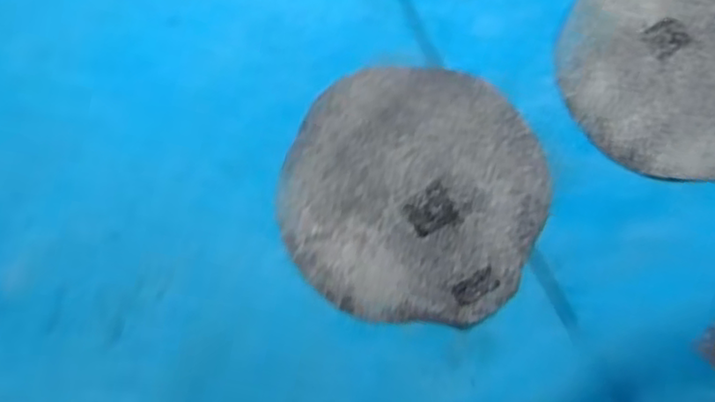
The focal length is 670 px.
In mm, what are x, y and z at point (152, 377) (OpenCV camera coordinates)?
(-109, 95, 358)

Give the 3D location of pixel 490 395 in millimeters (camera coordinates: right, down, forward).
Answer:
(70, 101, 344)

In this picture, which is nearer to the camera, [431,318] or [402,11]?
[431,318]

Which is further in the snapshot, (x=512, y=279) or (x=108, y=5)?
(x=108, y=5)

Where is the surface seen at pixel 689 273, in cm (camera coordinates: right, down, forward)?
(18.1, 3.9, 35.8)

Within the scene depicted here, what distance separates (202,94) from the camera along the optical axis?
1.295ft

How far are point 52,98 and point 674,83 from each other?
14.35 inches

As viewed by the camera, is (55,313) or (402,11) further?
(402,11)

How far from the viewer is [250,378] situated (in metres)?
0.36

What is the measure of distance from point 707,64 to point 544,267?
16.1cm

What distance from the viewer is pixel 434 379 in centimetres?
35.1

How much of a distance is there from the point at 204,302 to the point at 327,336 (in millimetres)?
70

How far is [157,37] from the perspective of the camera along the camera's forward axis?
403 mm

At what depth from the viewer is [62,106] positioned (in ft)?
1.29

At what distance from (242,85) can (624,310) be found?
0.819ft

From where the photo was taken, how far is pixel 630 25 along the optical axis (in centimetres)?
40.5

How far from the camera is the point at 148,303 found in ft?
1.20

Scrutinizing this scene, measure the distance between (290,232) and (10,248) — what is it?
15.6cm

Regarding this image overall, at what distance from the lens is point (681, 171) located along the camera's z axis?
0.38 meters

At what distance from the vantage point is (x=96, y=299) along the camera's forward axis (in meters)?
0.37

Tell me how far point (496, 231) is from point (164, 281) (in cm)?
18.6
